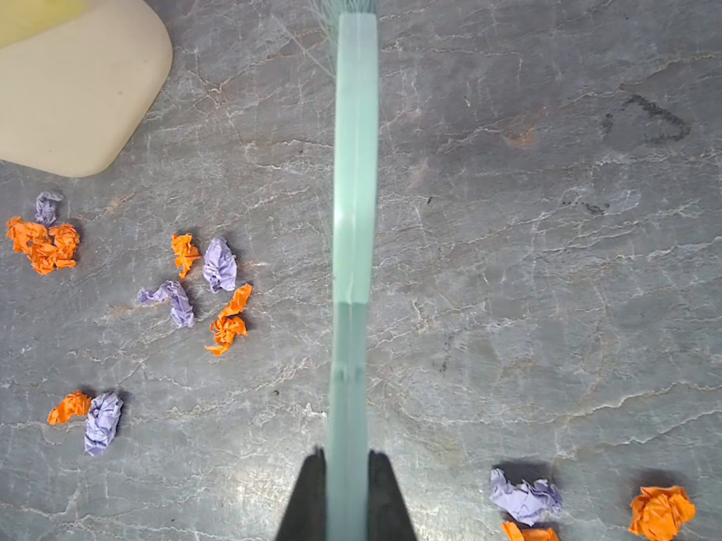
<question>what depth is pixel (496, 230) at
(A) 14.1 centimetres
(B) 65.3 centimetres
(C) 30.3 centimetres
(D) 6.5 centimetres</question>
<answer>(C)</answer>
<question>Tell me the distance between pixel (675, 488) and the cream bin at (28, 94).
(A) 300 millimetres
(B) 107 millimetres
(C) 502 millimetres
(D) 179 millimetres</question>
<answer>(C)</answer>
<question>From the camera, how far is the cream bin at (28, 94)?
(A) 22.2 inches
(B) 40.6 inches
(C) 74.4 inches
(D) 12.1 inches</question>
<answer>(D)</answer>
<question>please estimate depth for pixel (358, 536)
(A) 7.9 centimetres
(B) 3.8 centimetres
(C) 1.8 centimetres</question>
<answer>(A)</answer>
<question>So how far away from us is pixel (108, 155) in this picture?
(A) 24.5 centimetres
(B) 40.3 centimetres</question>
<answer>(B)</answer>
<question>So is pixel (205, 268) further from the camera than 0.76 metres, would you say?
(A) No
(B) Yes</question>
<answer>(A)</answer>
